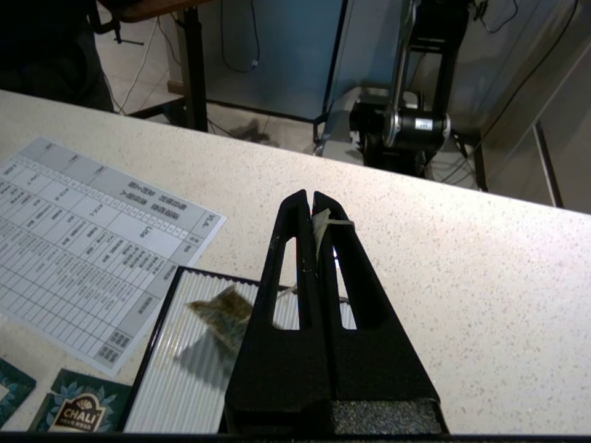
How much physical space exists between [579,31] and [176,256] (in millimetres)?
1329

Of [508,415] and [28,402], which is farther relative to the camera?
[508,415]

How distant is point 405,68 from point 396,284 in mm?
939

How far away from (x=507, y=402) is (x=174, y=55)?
73.61 inches

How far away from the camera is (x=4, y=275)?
393mm

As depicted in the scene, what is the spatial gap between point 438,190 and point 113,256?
40.8 cm

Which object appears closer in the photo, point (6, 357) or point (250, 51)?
point (6, 357)

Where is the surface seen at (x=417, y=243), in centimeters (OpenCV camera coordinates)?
(14.4, 2.7, 47.8)

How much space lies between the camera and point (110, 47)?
1.99 m

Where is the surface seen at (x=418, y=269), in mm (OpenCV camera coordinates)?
(139, 55, 458)

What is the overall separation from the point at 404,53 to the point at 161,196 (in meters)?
0.98

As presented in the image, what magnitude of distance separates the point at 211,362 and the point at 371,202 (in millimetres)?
334

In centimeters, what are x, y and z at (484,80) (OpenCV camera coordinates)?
(71.9, -53.9, 155.1)

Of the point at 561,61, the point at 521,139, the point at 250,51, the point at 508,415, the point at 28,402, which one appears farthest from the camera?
the point at 250,51

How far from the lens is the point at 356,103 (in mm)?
1565

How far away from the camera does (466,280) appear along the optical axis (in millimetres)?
457

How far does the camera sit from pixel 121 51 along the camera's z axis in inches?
78.26

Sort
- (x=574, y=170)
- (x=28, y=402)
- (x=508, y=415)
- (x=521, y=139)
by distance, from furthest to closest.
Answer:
(x=521, y=139) → (x=574, y=170) → (x=508, y=415) → (x=28, y=402)

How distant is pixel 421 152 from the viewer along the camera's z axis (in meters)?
1.35

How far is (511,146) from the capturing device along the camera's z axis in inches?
57.31

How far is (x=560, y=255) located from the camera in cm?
48.9

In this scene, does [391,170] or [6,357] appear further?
[391,170]

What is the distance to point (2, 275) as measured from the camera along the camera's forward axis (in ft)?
1.29
